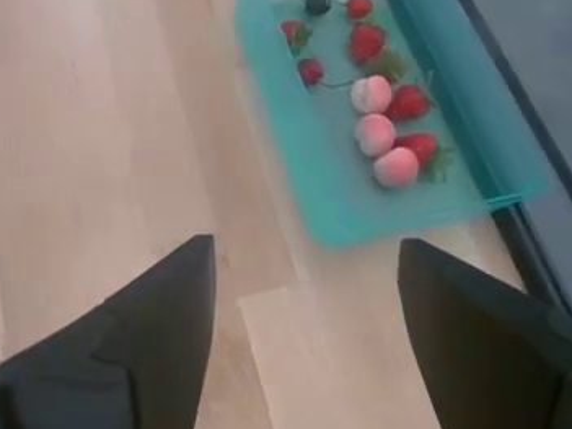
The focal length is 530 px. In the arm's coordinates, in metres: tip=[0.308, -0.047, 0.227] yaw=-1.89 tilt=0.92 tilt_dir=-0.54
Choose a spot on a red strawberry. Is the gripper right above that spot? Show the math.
Red strawberry: at (411, 103)
Spot straight below the gripper: (164, 414)
Gap right in the image ≈ 0.182 m
Gap up in the image ≈ 0.247 m
Image right, in the arm's axes = (cos(yaw), sin(yaw)) = (cos(-1.89), sin(-1.89)) = (-0.314, -0.949)
Image up, in the arm's axes = (-sin(yaw), cos(yaw)) = (0.949, -0.314)
Move = gap right × image right + gap up × image up = 0.182 × (-0.314, -0.949) + 0.247 × (0.949, -0.314) = (0.177, -0.250) m
New position = tip + move = (0.308, -0.047) + (0.177, -0.250) = (0.485, -0.297) m
Length of the move = √(0.177² + (-0.250)²) = 0.306 m
Lined up (within 0.02 m)? 0.306 ≥ 0.02, so no
